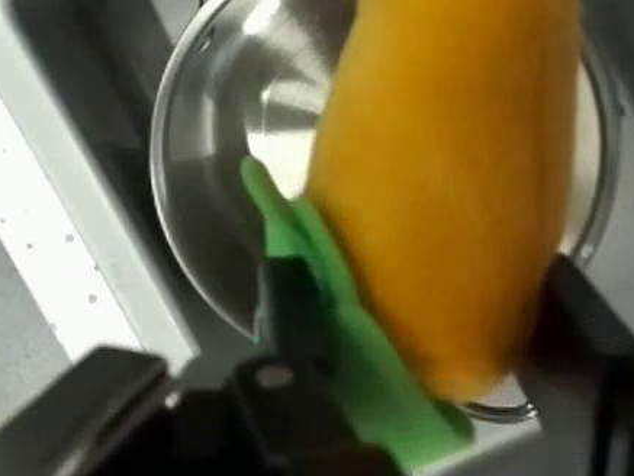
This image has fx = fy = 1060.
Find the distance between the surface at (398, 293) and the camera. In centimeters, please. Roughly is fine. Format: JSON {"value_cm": 15}
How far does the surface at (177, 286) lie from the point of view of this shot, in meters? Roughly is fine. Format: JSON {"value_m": 0.30}
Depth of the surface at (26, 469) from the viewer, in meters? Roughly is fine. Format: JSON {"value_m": 0.10}
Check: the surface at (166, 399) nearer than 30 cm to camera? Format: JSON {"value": true}
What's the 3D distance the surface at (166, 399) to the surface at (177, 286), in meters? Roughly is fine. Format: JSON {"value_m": 0.18}
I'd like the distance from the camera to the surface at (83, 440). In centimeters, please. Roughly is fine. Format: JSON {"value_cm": 11}
